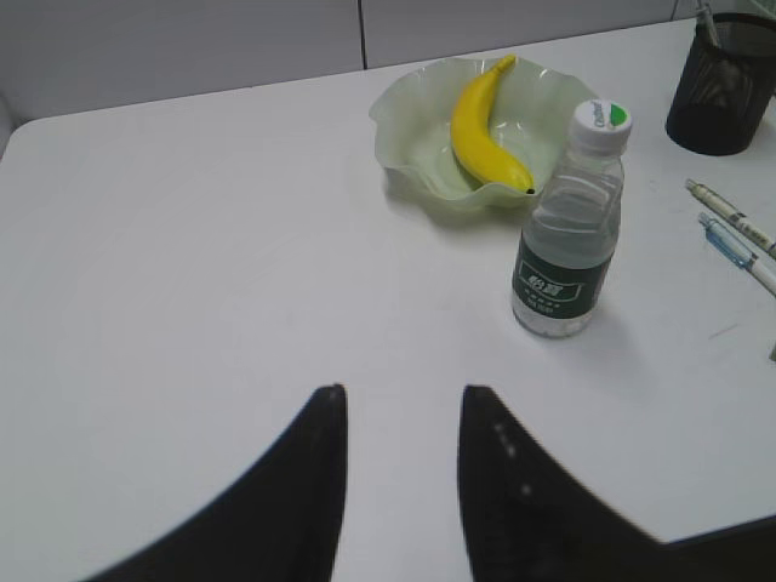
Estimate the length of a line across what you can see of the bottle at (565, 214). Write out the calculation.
True size ≈ 4.7 cm
Opposite edges: (537, 205), (617, 232)
Size in pixels = √((617 − 537)² + (232 − 205)²) = 84 px
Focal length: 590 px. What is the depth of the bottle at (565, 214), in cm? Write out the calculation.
Depth = focal length × true size / size in pixels = 590 × 4.7 / 84 = 33.0 cm
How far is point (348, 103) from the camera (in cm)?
65.0
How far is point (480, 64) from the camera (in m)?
0.596
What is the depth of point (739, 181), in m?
0.527
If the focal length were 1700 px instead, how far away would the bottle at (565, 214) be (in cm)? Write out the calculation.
Depth = focal length × true size / size in pixels = 1700 × 4.7 / 84 = 95.1 cm
